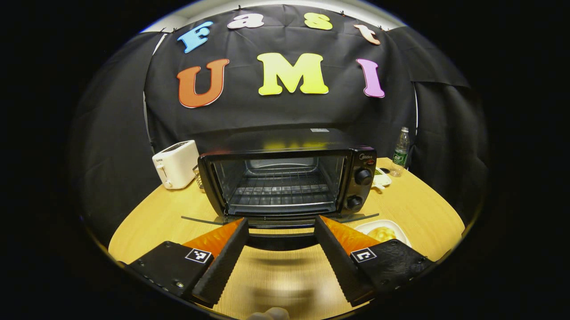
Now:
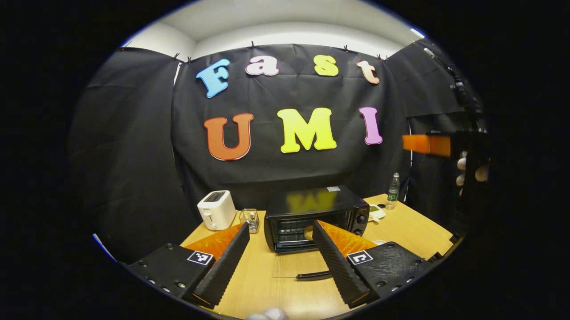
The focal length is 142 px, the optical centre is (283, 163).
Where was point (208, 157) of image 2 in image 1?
[178, 107]
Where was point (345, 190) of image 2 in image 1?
[337, 132]
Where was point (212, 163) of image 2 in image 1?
[181, 113]
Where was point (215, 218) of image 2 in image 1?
[169, 171]
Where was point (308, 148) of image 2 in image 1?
[293, 91]
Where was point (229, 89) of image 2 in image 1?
[208, 42]
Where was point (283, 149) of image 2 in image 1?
[261, 91]
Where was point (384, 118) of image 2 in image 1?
[386, 76]
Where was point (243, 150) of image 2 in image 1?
[215, 94]
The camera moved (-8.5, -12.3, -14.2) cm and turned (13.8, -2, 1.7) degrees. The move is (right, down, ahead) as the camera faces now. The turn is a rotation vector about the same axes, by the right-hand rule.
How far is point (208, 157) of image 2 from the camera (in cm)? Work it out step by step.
Same point in image 1: (178, 107)
Lens distortion: too large to triangulate
Estimated depth ≈ 74.5 cm
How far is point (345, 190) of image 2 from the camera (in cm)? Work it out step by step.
Same point in image 1: (337, 132)
Lens distortion: too large to triangulate
Estimated depth ≈ 48.4 cm
